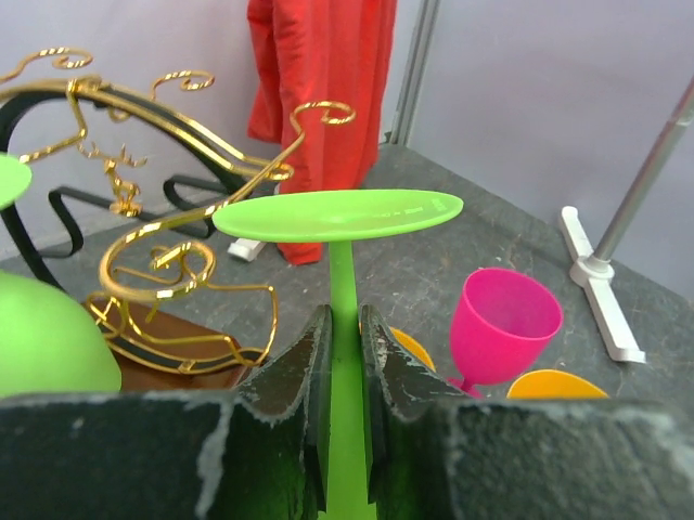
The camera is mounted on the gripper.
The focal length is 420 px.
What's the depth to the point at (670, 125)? about 20.3 inches
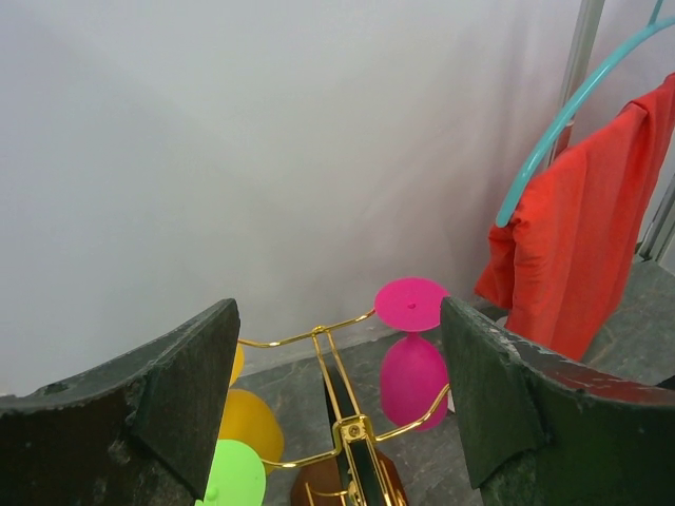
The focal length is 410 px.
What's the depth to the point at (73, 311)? about 21.4 inches
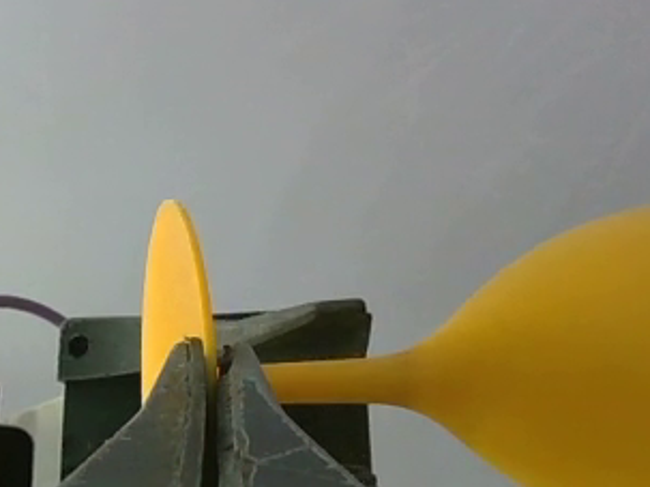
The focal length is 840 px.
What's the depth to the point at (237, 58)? about 22.7 inches
